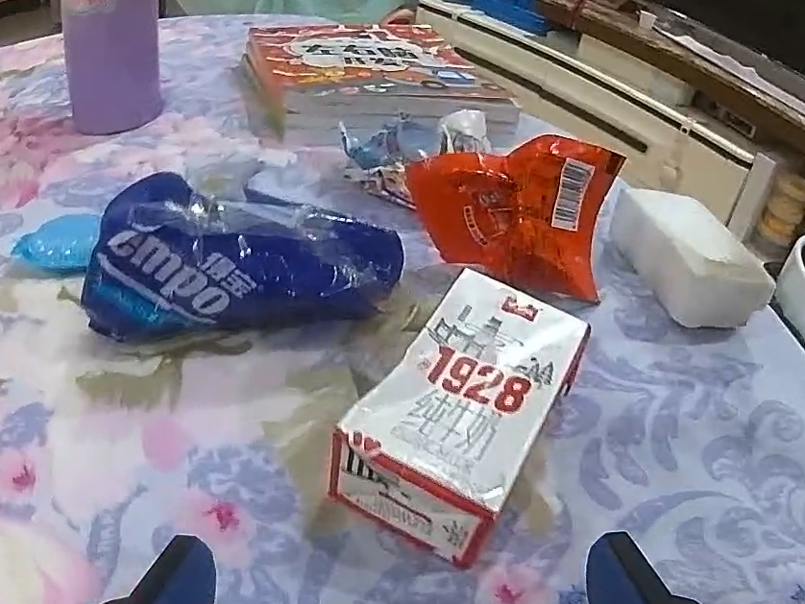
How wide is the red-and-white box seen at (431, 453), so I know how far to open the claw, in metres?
0.044 m.
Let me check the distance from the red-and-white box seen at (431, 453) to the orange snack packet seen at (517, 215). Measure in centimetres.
11.6 cm.
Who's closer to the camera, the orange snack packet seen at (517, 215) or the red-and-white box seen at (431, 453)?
The red-and-white box.
